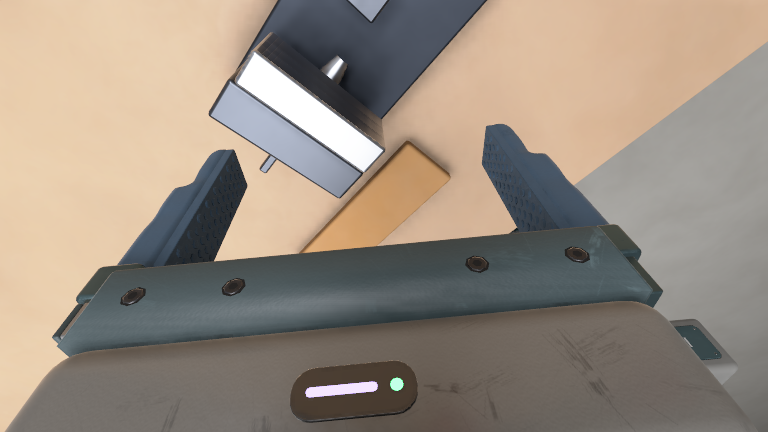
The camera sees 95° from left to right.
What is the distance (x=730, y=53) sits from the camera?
347 mm

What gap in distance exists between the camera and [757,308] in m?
1.989

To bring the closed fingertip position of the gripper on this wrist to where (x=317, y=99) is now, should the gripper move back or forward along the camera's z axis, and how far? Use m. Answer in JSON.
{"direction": "forward", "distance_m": 0.080}

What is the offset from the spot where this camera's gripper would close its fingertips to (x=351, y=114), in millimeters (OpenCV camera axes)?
(-15, -49, 104)

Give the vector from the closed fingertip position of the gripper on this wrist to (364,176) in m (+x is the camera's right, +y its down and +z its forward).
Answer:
(-0.013, -0.019, 0.249)

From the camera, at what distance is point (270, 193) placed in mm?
417

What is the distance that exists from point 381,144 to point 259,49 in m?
0.103

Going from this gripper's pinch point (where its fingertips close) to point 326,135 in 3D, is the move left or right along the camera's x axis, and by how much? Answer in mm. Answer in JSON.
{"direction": "left", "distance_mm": 32}

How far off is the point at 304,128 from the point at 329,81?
5.4 centimetres

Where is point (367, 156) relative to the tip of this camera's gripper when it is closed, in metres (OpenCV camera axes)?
(-0.003, -0.018, 0.109)

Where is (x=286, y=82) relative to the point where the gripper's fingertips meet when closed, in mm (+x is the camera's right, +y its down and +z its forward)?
(-55, -61, 72)

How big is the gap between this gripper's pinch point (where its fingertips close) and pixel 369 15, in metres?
0.164

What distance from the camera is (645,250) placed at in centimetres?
164.6

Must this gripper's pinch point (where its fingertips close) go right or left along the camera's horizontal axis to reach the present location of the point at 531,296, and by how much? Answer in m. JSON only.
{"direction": "right", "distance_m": 0.037}

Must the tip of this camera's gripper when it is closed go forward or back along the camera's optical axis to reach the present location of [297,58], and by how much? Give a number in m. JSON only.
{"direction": "forward", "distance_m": 0.103}

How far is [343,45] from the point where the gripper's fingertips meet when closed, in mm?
187

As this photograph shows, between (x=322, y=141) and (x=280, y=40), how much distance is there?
0.084 meters

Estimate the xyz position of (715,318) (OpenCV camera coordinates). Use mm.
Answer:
(1911, 591, 2027)

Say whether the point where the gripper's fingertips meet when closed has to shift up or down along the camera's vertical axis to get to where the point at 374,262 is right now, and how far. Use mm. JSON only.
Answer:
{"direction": "down", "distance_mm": 37}

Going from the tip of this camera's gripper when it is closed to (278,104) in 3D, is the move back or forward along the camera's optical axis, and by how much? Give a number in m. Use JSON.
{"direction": "forward", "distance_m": 0.080}
